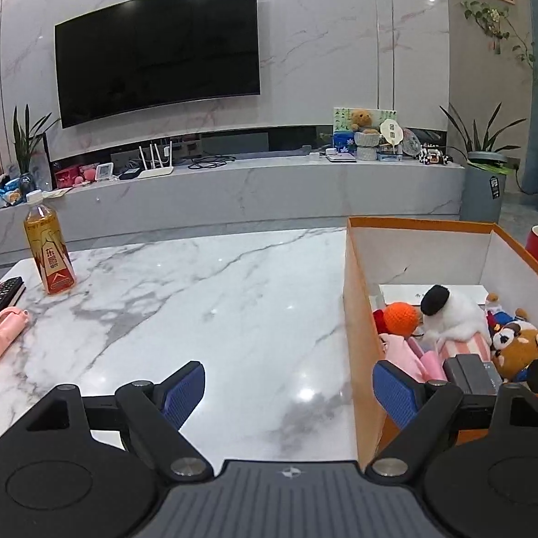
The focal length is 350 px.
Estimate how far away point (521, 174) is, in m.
1.994
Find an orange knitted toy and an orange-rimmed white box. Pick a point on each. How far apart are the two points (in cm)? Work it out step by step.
Orange knitted toy: pixel (400, 317), depth ≈ 34.3 cm
Orange-rimmed white box: pixel (385, 250), depth ≈ 43.1 cm
Gap in the image plane ≈ 7.9 cm
Depth gap = 43.1 - 34.3 = 8.8 cm
Distance = √(gap in the image plane² + depth gap²) = √(7.9² + 8.8²) = 11.8 cm
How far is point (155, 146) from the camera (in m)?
1.660
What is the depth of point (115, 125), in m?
1.566
